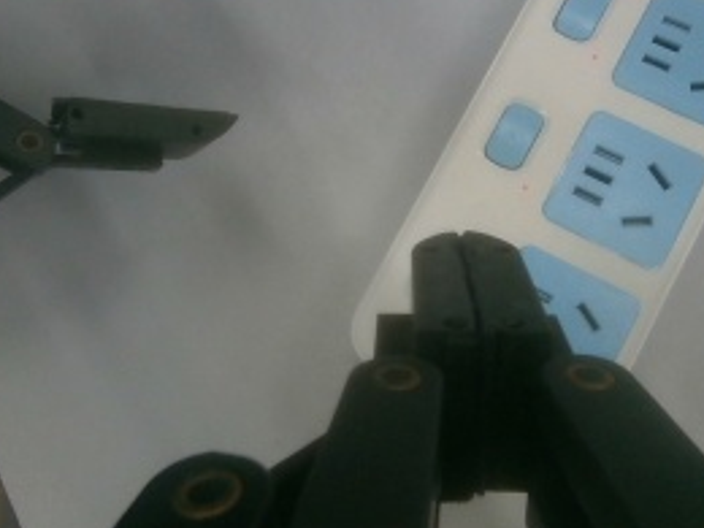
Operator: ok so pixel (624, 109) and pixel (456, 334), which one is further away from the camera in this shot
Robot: pixel (624, 109)
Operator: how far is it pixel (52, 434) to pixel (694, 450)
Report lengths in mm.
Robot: 204 millimetres
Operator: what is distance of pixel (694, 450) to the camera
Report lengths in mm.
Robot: 56 millimetres
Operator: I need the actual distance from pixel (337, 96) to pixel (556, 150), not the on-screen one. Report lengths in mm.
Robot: 81 millimetres
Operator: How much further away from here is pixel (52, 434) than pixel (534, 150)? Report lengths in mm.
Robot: 50 millimetres
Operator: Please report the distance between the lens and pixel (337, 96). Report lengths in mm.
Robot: 201 millimetres
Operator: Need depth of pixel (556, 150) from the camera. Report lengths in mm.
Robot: 155 millimetres
